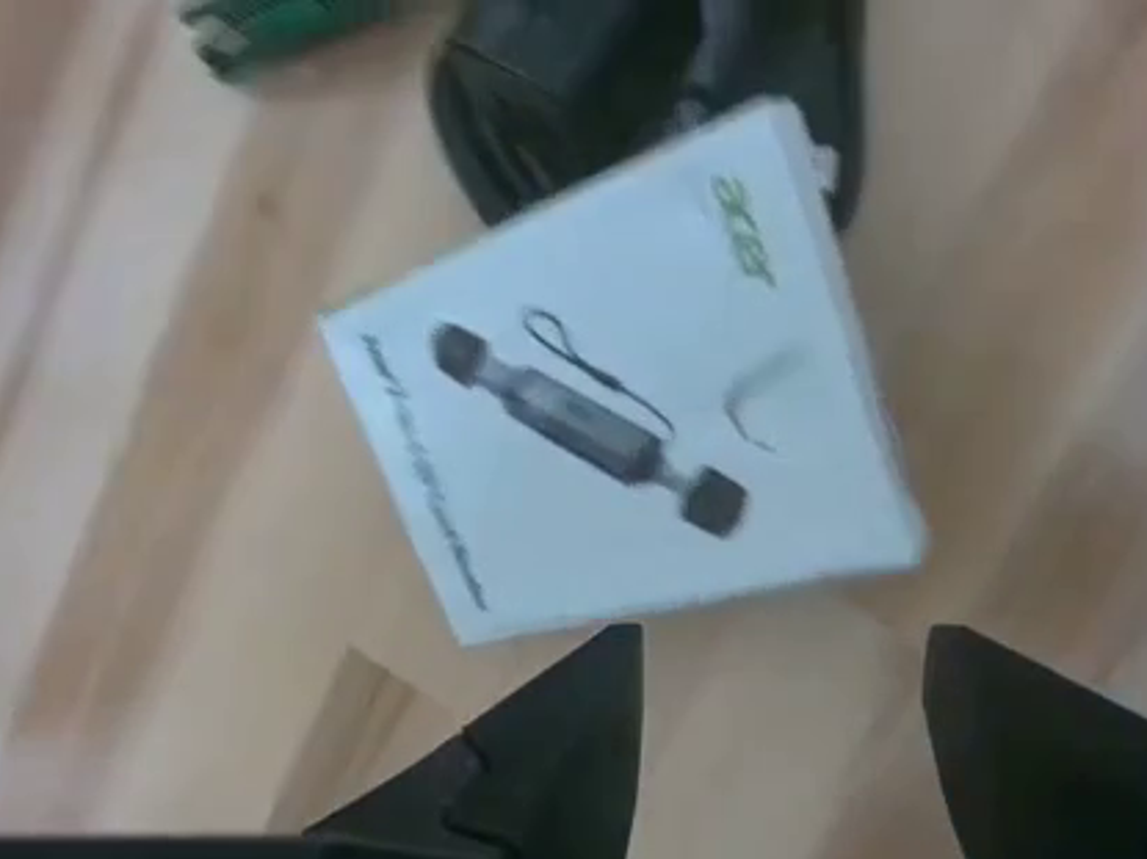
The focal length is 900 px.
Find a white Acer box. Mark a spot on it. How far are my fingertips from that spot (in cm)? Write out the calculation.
Where the fingertips would meet: at (789, 657), depth ≈ 10.9 cm
White Acer box: at (609, 385), depth ≈ 17.4 cm
Forward = object depth − fingertip depth = 17.4 − 10.9 = 6.5 cm
Right of the fingertips ≈ -2.9 cm
Down from the fingertips ≈ -4.2 cm
Distance = √(forward² + right² + down²) = √(6.5² + (-2.9)² + (-4.2)²) = 8.3 cm
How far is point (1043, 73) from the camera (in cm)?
19.3
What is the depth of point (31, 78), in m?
0.252
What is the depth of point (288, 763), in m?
0.250
